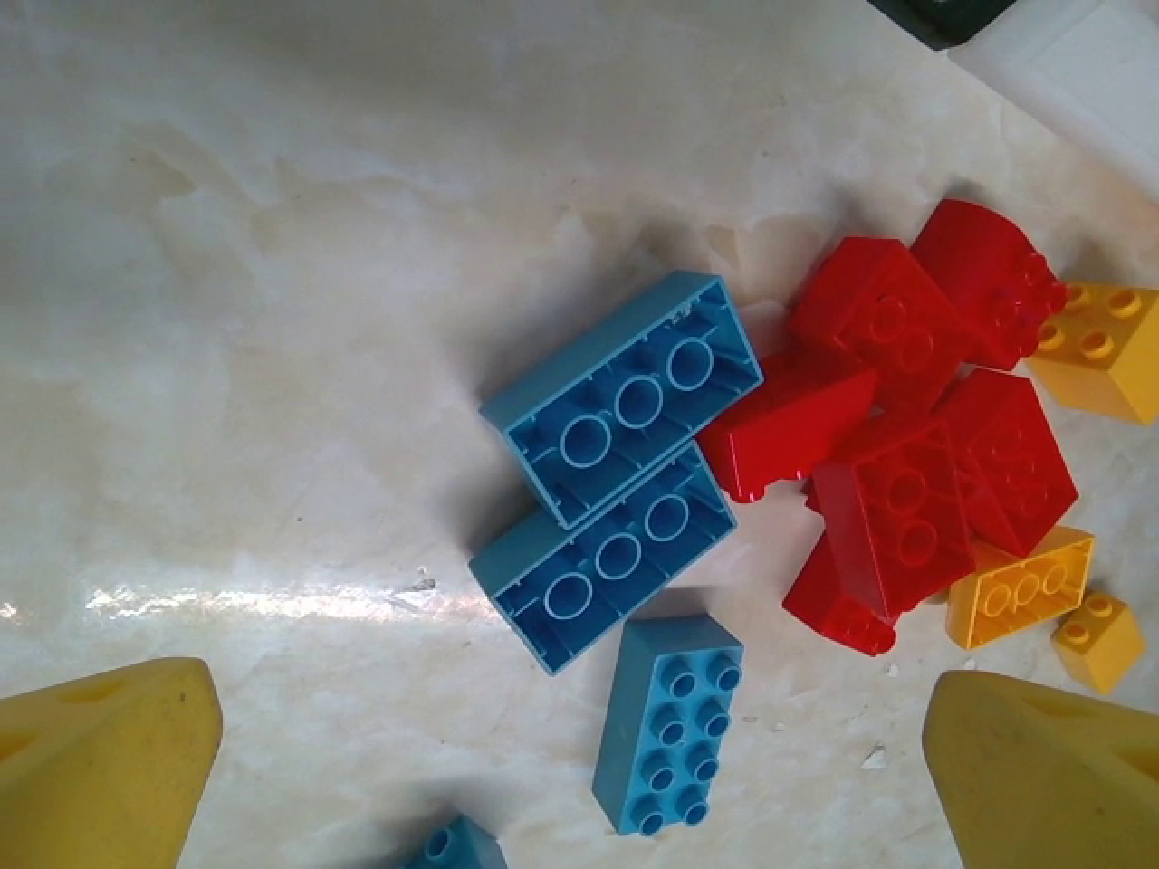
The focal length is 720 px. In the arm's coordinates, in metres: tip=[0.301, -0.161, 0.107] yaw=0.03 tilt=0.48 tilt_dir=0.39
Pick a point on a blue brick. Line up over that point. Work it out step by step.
Blue brick: at (605, 408)
Where the gripper would land: (404, 480)
Gap right in the picture ≈ 0.045 m
Gap up in the picture ≈ 0.019 m
Picture right, in the arm's axes = (cos(yaw), sin(yaw)) = (cos(0.03), sin(0.03)) = (1.000, 0.030)
Picture up, in the arm's axes = (-sin(yaw), cos(yaw)) = (-0.030, 1.000)
Move = gap right × picture right + gap up × picture up = 0.045 × (1.000, 0.030) + 0.019 × (-0.030, 1.000) = (0.044, 0.020) m
Target = tip + move = (0.301, -0.161) + (0.044, 0.020) = (0.345, -0.141) m
Distance to move = √(0.044² + 0.020²) = 0.048 m
Already lined up (within 0.02 m)? 0.048 ≥ 0.02, so no
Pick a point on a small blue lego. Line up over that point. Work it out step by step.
Small blue lego: at (678, 670)
Where the gripper would land: (404, 480)
Gap right in the picture ≈ 0.068 m
Gap up in the picture ≈ -0.060 m
Picture right, in the arm's axes = (cos(yaw), sin(yaw)) = (cos(0.03), sin(0.03)) = (1.000, 0.030)
Picture up, in the arm's axes = (-sin(yaw), cos(yaw)) = (-0.030, 1.000)
Move = gap right × picture right + gap up × picture up = 0.068 × (1.000, 0.030) + (-0.060) × (-0.030, 1.000) = (0.070, -0.058) m
Target = tip + move = (0.301, -0.161) + (0.070, -0.058) = (0.371, -0.219) m
Distance to move = √(0.070² + (-0.058)²) = 0.091 m
Already lined up (within 0.02 m)? 0.091 ≥ 0.02, so no
